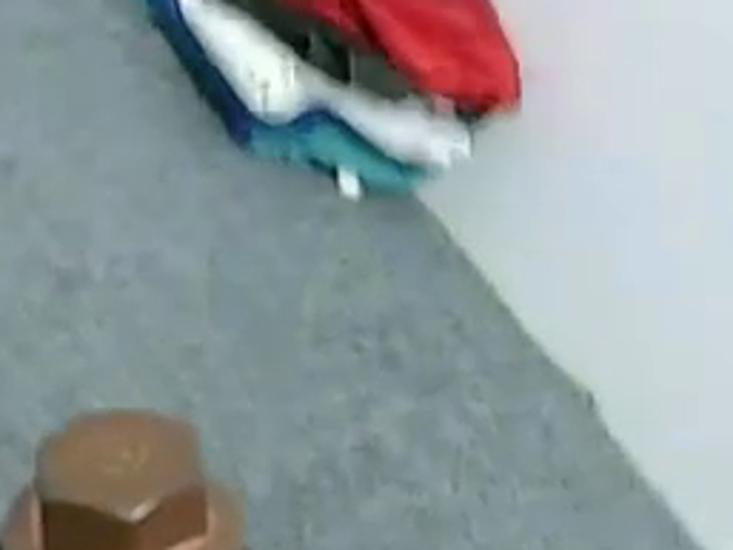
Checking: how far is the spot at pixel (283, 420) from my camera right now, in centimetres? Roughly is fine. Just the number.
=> 50
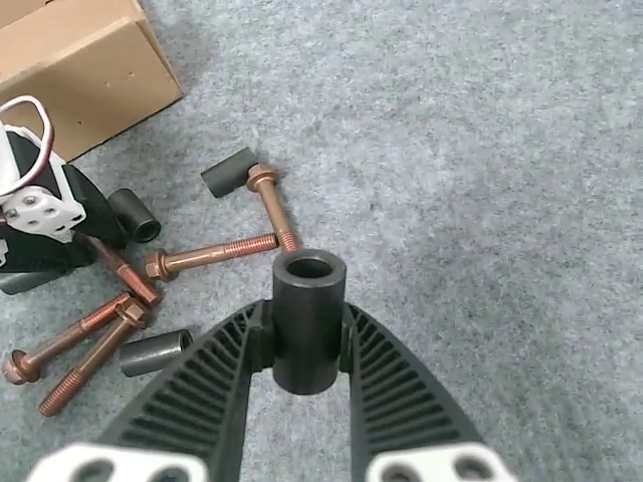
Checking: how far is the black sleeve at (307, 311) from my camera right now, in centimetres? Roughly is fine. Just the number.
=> 12
